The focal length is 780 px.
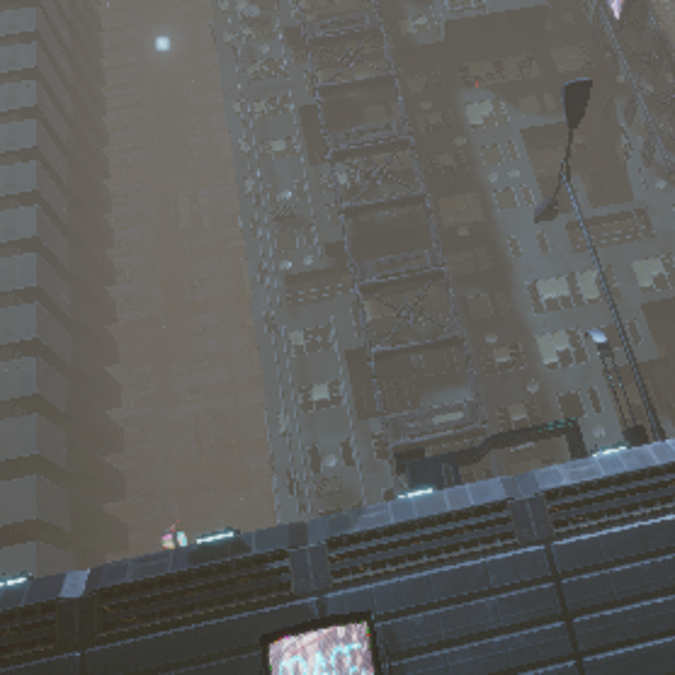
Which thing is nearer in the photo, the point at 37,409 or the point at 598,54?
the point at 37,409

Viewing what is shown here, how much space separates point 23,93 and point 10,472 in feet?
74.0

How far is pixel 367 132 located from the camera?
134 ft

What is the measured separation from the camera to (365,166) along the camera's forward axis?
4281 cm

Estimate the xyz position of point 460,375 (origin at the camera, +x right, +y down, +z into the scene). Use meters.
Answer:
(5.81, 1.72, 35.65)

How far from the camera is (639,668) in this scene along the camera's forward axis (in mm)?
18557

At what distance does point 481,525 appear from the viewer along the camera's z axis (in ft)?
68.7

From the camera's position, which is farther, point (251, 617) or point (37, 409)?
point (37, 409)

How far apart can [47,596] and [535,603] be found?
498 inches

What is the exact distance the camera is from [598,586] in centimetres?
1943

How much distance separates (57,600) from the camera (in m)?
21.3

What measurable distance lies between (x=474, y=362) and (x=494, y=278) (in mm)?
5646

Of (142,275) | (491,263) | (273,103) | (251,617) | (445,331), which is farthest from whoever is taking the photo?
(142,275)

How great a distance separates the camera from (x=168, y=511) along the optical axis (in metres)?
66.7

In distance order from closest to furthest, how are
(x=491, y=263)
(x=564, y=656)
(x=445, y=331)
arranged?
1. (x=564, y=656)
2. (x=445, y=331)
3. (x=491, y=263)

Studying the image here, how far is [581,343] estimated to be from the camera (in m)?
37.3

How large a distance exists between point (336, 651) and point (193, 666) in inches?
139

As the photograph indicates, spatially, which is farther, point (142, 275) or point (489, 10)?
point (142, 275)

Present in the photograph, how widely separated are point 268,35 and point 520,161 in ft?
58.1

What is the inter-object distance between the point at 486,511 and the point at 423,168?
2373 cm

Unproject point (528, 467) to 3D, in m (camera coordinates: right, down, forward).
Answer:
(8.87, 5.95, 35.16)

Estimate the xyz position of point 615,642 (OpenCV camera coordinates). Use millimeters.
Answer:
(6948, 7545, 18863)

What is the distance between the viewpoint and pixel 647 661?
18.6m
